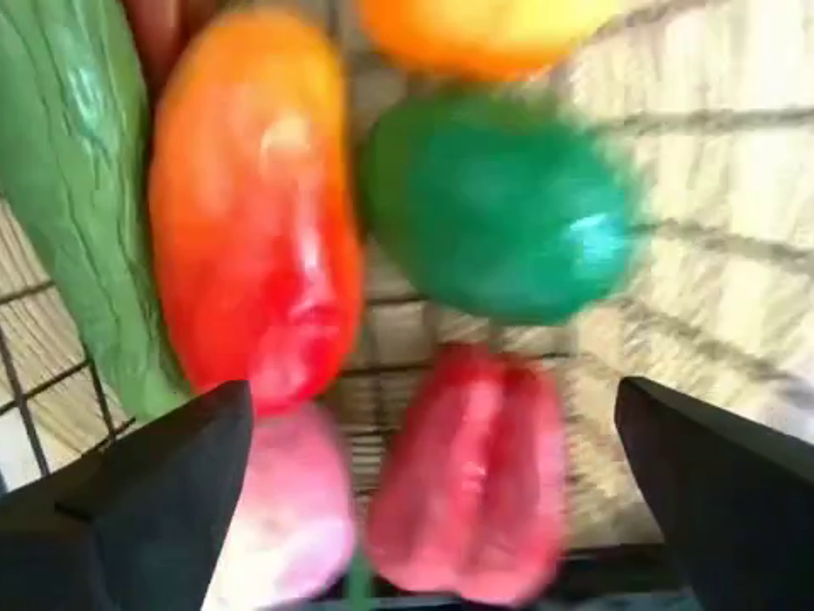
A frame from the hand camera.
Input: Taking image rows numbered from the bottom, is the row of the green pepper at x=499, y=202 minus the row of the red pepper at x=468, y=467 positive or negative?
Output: positive
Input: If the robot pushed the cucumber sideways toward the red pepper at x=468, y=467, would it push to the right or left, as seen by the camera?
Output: right
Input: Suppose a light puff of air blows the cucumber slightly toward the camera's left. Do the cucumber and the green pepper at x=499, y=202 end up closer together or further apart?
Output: further apart
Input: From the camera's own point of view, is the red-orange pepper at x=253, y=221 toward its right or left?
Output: left
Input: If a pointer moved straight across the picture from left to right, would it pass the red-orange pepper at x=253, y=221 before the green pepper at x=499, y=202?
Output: yes
